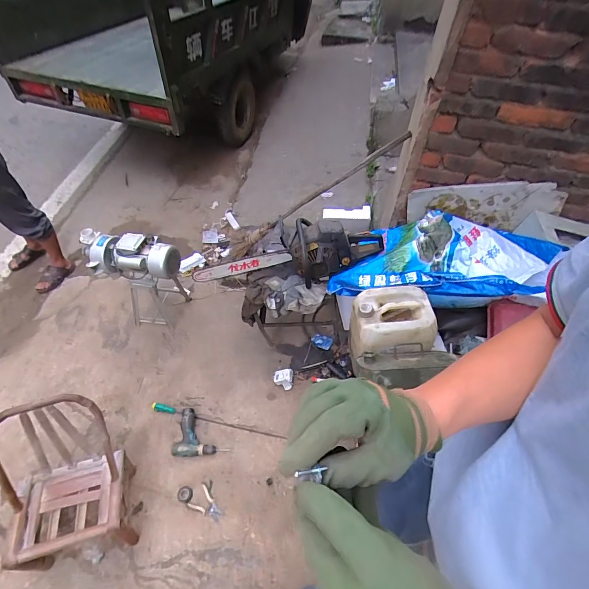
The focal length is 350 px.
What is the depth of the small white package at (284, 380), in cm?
160.7
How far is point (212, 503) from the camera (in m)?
1.333
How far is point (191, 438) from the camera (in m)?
1.491
